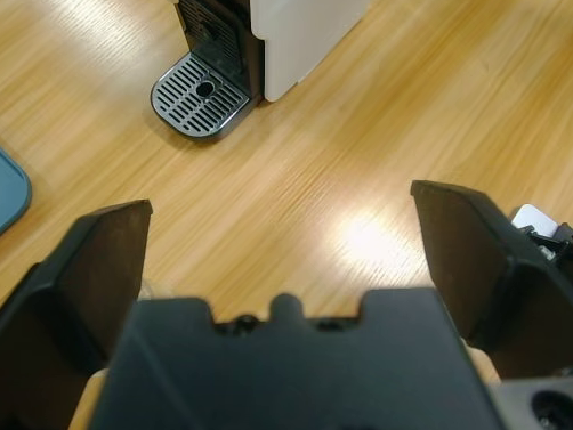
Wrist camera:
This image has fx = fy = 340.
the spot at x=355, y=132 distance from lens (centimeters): 37.6
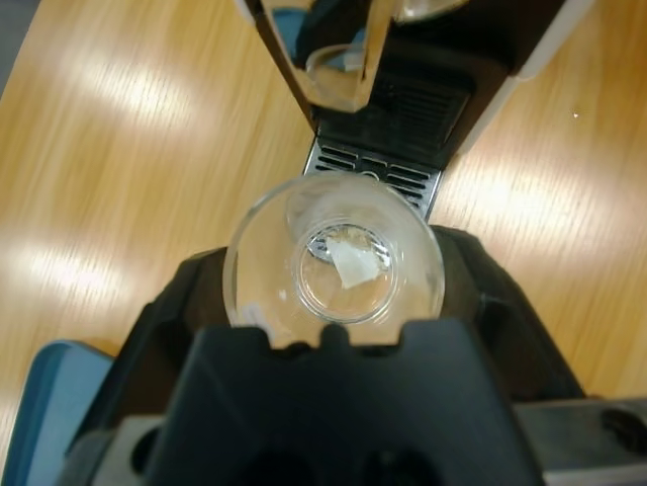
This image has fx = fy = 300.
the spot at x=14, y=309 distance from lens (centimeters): 25.6
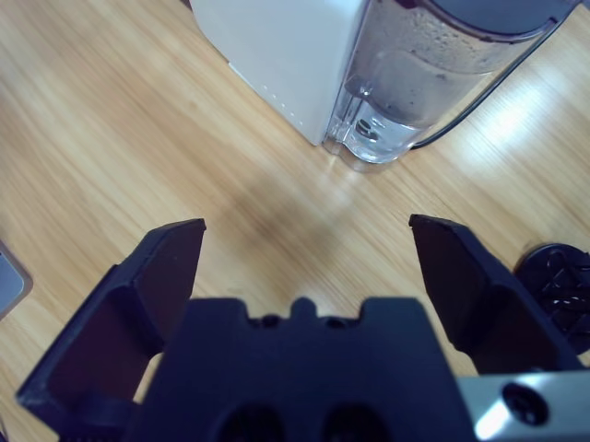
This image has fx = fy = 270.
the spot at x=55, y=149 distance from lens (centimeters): 25.5
